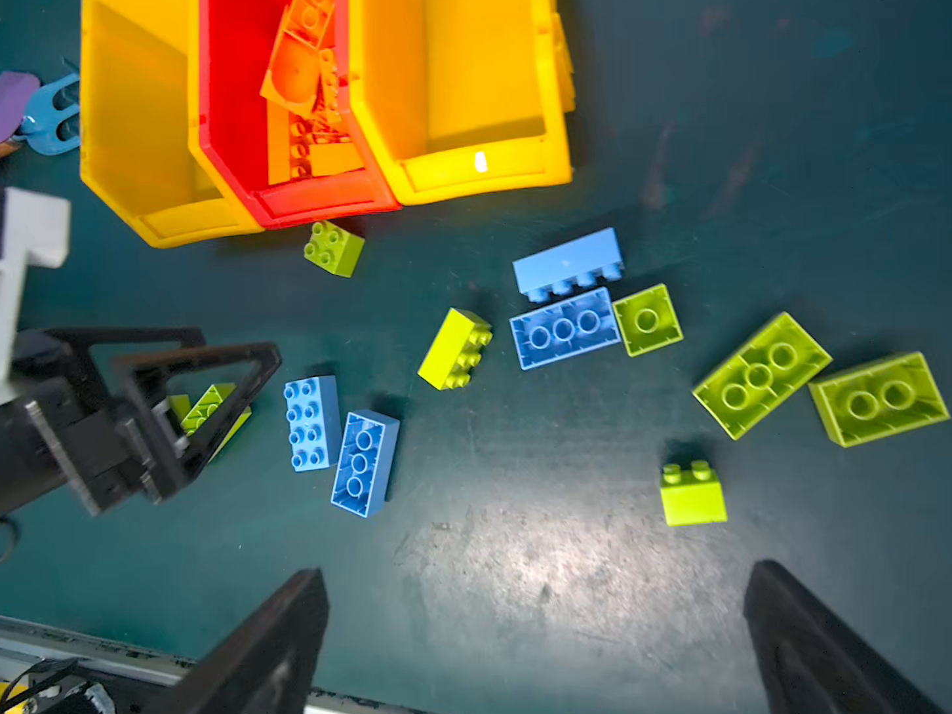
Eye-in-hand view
Prompt: Would a gripper entering from the left border of the photo reach the small green brick at (882, 398) sooner than one entering from the right border?
Response: No.

Prompt: If the arms must not cross, with one working from the image's left and the other from its right, which object goes to the right arm, the hollow-up blue brick at (585, 259) or the small green brick at (882, 398)?
Response: The small green brick.

Prompt: If the robot must leave behind whichever item appears nearer the bottom of the photo, which of the hollow-up blue brick at (585, 259) or the small green brick at (882, 398) does it take?
Response: The hollow-up blue brick.

